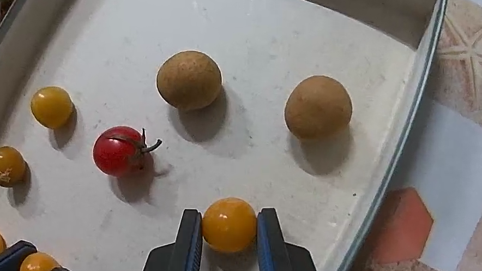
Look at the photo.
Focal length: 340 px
Prompt: From the camera's view, to catch the kiwi @ x=318, y=109 before it topples sideways into the small red tomato @ x=121, y=149, put the support on its left or right side?
Response: left

Prompt: Cropping steadily from the right border, which object starts losing pixels first: the kiwi @ x=318, y=109 or the small red tomato @ x=121, y=149?
Response: the kiwi

